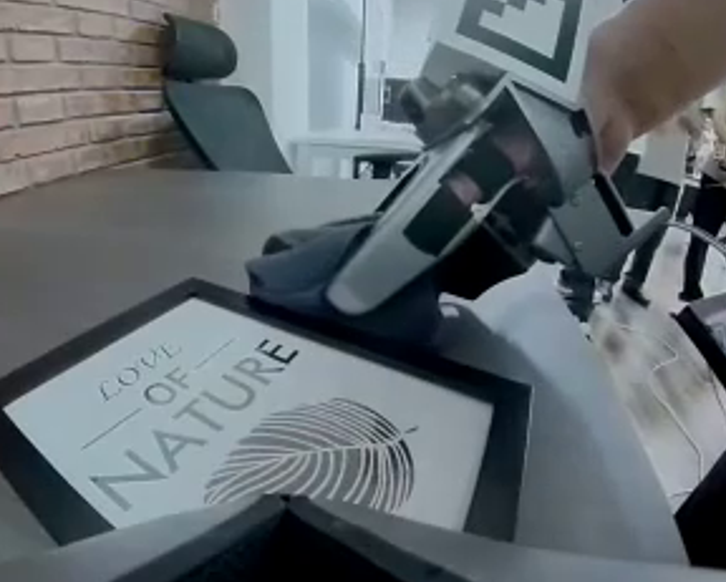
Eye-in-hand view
[request] How far off is the spot at pixel column 97, row 356 from whoever took this picture? Roughly is fine. Use a full sentence.
[reply] The distance from the camera to the spot at pixel column 97, row 356 comes out to 15 cm.
[request] Does the dark chair at column 213, row 99 fall at a range of less than 130 cm from the camera?
[reply] yes
[request] For the spot at pixel column 293, row 182 and the spot at pixel column 74, row 459, which is farther from the camera? Use a full sentence.
[reply] For the spot at pixel column 293, row 182 versus the spot at pixel column 74, row 459, the deeper object is the spot at pixel column 293, row 182.
[request] Give me the direct distance from the dark chair at column 213, row 99 to the spot at pixel column 190, row 477. Roughly is fine. Use a full sentence.
[reply] The distance separating the dark chair at column 213, row 99 and the spot at pixel column 190, row 477 is roughly 107 cm.
[request] How far into the scene is the spot at pixel column 235, row 512, counting from the camera? Roughly is fine. Use a full sentence.
[reply] The distance between the lens and the spot at pixel column 235, row 512 is 9 cm.
[request] Report the depth value at the spot at pixel column 190, row 477. Roughly is fine. Use a full sentence.
[reply] From the lens, the spot at pixel column 190, row 477 is about 11 cm away.
[request] Is the spot at pixel column 104, row 49 less than 130 cm away from where the picture was taken?
[reply] yes
[request] Quick one: depth of the spot at pixel column 197, row 424? Roughly is fine. Use a full sentence.
[reply] The depth of the spot at pixel column 197, row 424 is 13 cm.
